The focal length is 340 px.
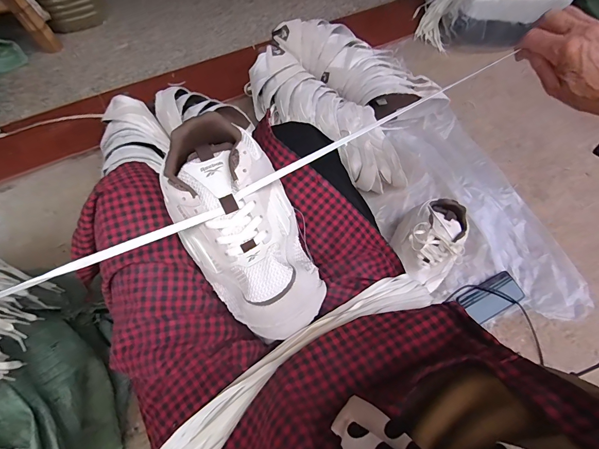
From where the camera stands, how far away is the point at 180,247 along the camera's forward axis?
0.390 metres

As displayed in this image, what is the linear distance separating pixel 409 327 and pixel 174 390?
246 millimetres

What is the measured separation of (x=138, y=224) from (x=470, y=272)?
73.8 cm

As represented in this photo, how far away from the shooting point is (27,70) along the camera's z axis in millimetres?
1093

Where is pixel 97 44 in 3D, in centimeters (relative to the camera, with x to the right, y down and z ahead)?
(-65.3, -58.4, 113.0)

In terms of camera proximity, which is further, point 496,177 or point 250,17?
point 250,17

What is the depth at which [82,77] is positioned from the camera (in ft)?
3.456

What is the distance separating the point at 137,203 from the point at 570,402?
0.419 m

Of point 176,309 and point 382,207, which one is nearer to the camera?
point 176,309

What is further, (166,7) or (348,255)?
(166,7)

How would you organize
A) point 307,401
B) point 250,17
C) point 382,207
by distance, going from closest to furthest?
point 307,401 < point 382,207 < point 250,17

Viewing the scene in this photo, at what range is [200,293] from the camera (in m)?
0.390

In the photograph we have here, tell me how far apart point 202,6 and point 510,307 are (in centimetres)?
136.0

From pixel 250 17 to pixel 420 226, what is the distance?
3.169 feet

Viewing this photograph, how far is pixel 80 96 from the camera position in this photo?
1030mm

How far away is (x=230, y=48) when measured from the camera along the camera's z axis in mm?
1101

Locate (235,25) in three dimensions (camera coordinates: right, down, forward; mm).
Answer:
(-216, -679, 1170)

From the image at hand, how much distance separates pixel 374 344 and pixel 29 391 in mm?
481

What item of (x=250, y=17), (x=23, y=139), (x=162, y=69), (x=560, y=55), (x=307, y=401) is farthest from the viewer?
(x=250, y=17)

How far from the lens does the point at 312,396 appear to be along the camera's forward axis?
0.925 feet

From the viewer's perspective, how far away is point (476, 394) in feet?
0.753

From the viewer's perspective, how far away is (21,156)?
910mm

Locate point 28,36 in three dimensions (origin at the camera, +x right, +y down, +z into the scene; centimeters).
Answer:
(-86.5, -60.1, 112.9)
